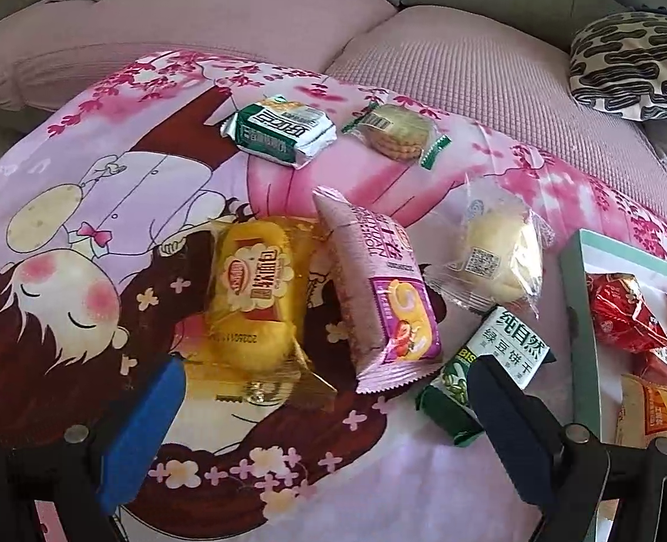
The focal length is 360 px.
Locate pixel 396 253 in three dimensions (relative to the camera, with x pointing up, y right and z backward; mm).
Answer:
(9, 33, -185)

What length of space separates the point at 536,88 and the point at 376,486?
1.631ft

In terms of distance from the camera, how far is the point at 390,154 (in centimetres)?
27.5

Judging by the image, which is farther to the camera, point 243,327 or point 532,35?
point 532,35

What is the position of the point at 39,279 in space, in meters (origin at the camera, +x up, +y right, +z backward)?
(-0.007, -0.186, -0.172)

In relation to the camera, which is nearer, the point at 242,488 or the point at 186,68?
the point at 242,488

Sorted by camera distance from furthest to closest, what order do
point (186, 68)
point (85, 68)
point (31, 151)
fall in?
point (85, 68) → point (186, 68) → point (31, 151)

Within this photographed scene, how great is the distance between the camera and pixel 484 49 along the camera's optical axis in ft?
1.504

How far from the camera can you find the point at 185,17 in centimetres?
46.6

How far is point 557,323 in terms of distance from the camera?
20.8 cm

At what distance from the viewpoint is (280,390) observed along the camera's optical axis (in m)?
0.173

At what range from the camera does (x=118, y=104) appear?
273mm

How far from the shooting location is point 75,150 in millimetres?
233

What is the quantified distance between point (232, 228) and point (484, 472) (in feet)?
0.610

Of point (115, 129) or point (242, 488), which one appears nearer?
point (242, 488)

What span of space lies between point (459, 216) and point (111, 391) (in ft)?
0.824

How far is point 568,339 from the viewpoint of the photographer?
0.663ft

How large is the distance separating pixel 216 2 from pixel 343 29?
0.254 m

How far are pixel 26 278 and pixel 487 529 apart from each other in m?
0.306

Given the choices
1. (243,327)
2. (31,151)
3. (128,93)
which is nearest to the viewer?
(243,327)

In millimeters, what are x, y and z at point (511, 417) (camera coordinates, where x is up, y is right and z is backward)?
(-39, 47, -82)

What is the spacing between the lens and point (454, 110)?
13.71 inches

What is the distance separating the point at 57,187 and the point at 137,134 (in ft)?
0.262
